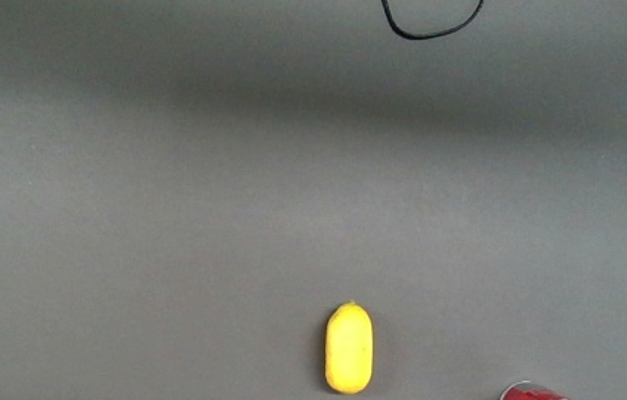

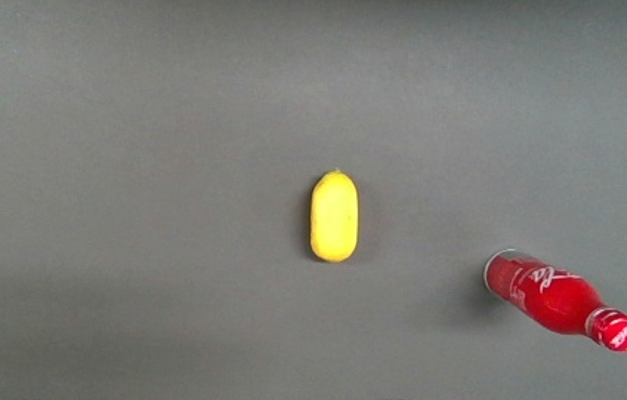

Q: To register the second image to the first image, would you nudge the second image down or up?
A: Down.
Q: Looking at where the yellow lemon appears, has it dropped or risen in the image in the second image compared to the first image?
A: Risen.
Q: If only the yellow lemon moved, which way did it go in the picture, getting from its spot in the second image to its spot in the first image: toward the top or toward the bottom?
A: Toward the bottom.
